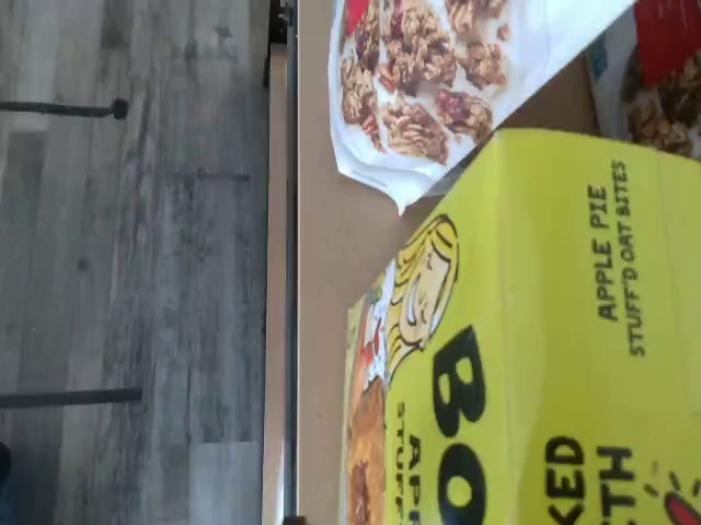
Is the green box near 548,350 nearer than 8 centimetres to the camera or not? No
Which one is deeper in the image, the tan board near 323,252 or the spot at 555,492? The tan board near 323,252
The spot at 266,408 or the spot at 321,267: which one is farther away from the camera? The spot at 266,408
Can you tell how much farther the camera is from the spot at 279,181 than from the spot at 302,413? Measure in cm. No need to be exact. Say it as you would aloud. Seventy-four centimetres
Does the camera see the spot at 443,120 from a shorter distance than the spot at 158,141? Yes
